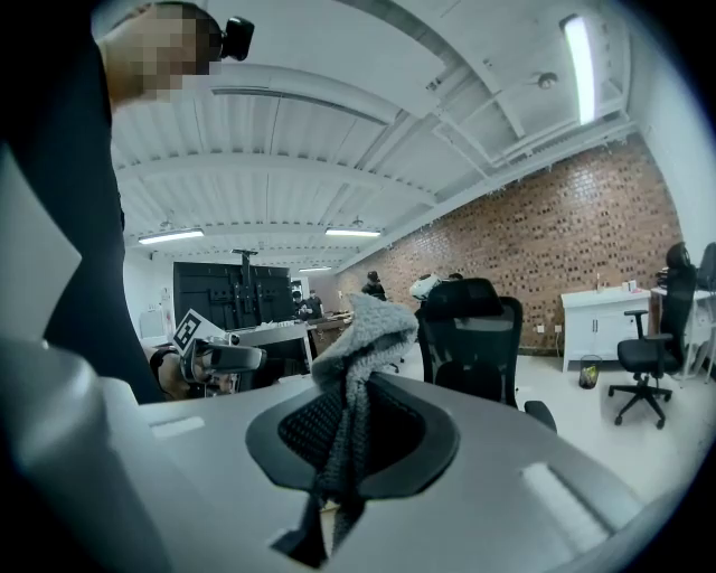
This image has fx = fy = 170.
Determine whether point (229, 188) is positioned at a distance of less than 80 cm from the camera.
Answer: No.
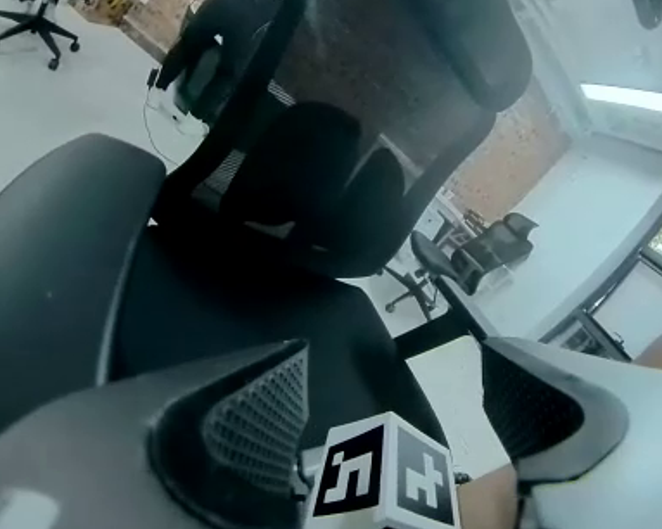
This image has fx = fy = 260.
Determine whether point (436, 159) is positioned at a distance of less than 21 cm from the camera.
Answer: No.
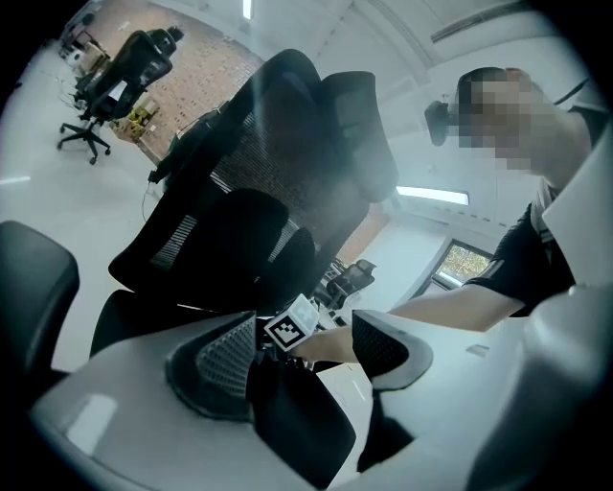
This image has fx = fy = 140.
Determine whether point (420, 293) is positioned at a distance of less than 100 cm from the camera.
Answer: No.
